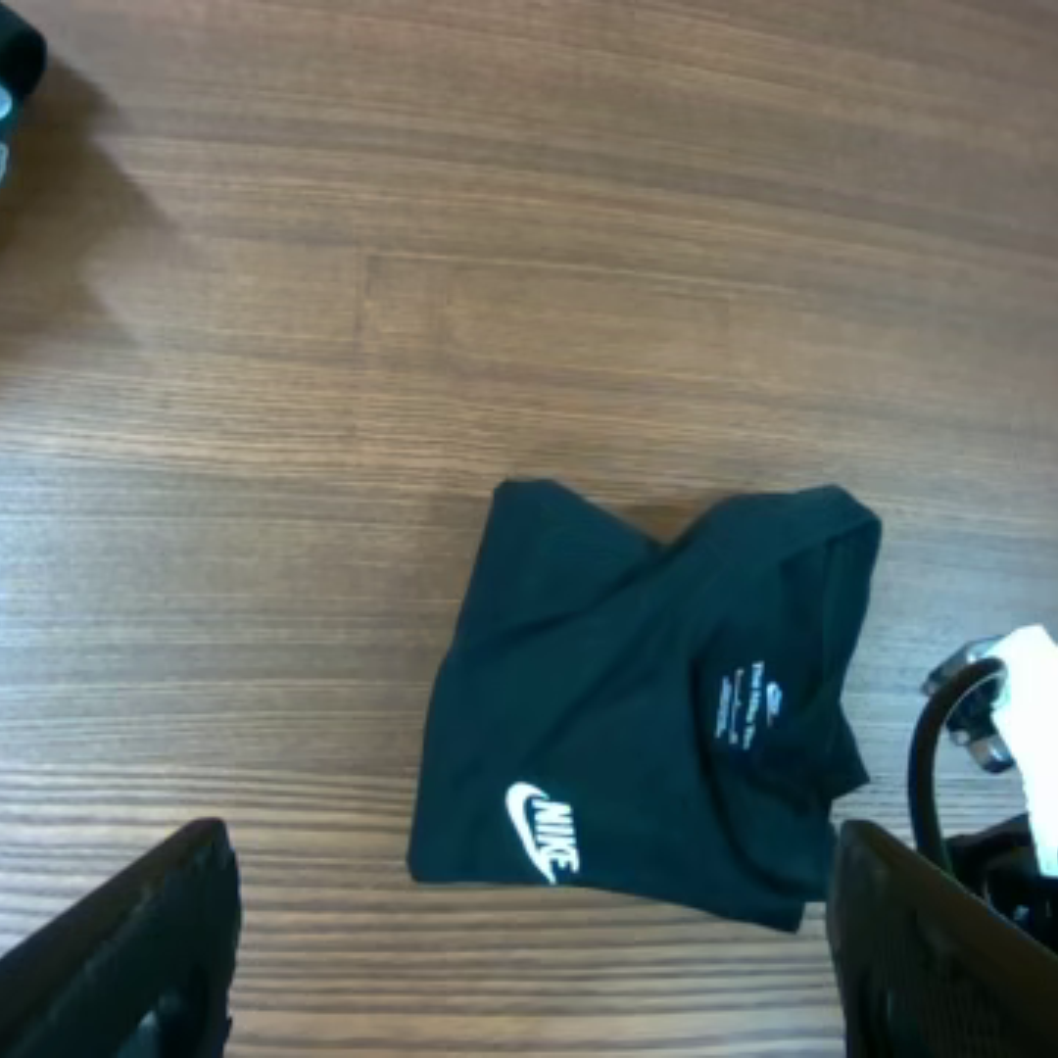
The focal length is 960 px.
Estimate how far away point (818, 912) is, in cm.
43.1
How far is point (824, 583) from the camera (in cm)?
39.2
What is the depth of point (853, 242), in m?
0.470
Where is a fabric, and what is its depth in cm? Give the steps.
Pixel: (642, 762)
Edges: (446, 660), (842, 712)
Size in the image = √((842 - 446)² + (712 - 660)²) = 399 px
Actual size ≈ 16.8 cm
Depth = focal length × actual size / size in the image = 960 × 16.8 / 399 = 40.4 cm
